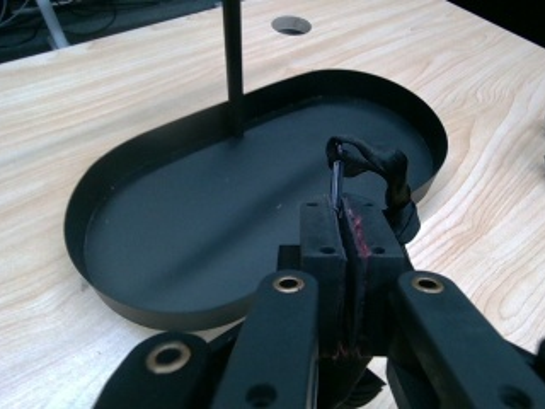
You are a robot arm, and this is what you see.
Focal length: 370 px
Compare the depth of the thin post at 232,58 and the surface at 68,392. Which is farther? thin post at 232,58
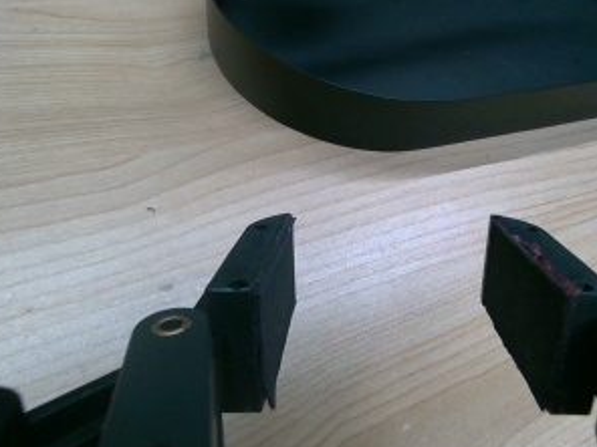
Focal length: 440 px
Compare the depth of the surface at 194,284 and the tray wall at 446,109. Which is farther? tray wall at 446,109
